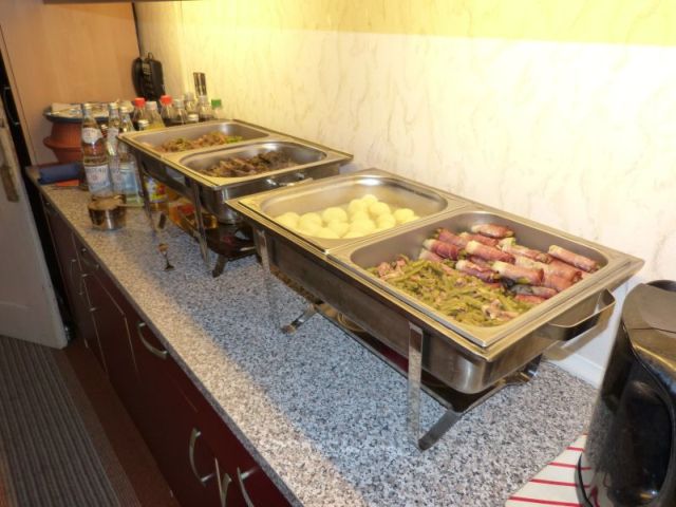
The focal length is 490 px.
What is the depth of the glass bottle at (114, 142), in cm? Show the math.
Opposite edges: (111, 102), (115, 193)
True size ~ 30.9 cm
Apparent size = sqrt((115 - 111)**2 + (193 - 102)**2) = 91 px
Distance = focal length * true size / apparent size = 490 * 30.9 / 91 = 166.4 cm
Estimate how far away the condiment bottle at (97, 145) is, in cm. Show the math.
Opposite edges: (85, 103), (102, 197)
True size ~ 31.6 cm
Apparent size = sqrt((102 - 85)**2 + (197 - 103)**2) = 96 px
Distance = focal length * true size / apparent size = 490 * 31.6 / 96 = 161.3 cm
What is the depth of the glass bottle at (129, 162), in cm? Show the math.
Opposite edges: (122, 105), (132, 204)
True size ~ 32.4 cm
Apparent size = sqrt((132 - 122)**2 + (204 - 105)**2) = 100 px
Distance = focal length * true size / apparent size = 490 * 32.4 / 100 = 158.8 cm
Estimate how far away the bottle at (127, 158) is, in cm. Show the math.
Opposite edges: (122, 105), (133, 206)
True size ~ 32.9 cm
Apparent size = sqrt((133 - 122)**2 + (206 - 105)**2) = 102 px
Distance = focal length * true size / apparent size = 490 * 32.9 / 102 = 158.0 cm
